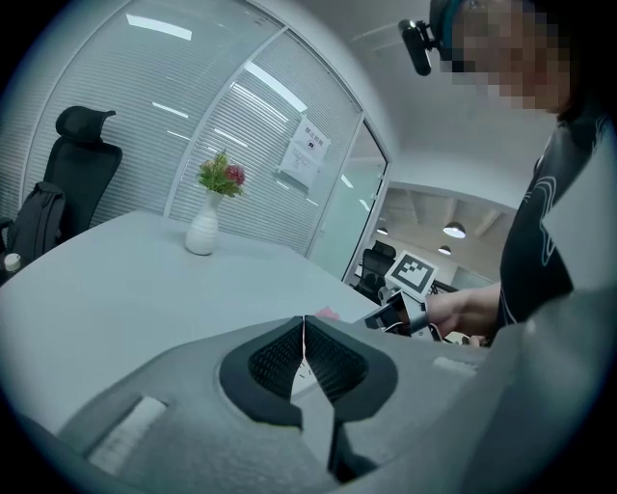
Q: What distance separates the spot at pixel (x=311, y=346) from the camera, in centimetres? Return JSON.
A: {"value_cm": 9.1}
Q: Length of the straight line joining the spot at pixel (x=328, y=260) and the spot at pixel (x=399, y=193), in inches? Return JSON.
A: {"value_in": 139.5}
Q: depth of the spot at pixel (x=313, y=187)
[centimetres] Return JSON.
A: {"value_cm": 122.5}
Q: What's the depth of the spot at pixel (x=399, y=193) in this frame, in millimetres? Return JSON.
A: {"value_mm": 3724}
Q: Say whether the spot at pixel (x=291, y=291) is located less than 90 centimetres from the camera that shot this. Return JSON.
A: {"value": true}
